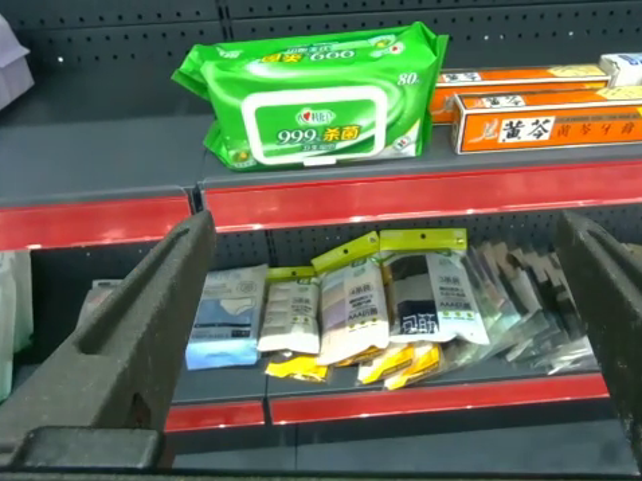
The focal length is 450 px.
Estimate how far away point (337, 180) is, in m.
0.395
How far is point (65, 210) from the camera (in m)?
0.393
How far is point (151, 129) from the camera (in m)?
0.480
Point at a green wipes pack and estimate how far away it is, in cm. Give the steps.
Position in the image: (320, 96)
Edges: (308, 37), (321, 164)
Size in the image = √((321 − 308)² + (164 − 37)²) = 128 px
Actual size ≈ 10.5 cm
Distance from the camera = focal length × actual size ÷ size in the image = 450 × 10.5 ÷ 128 = 36.9 cm
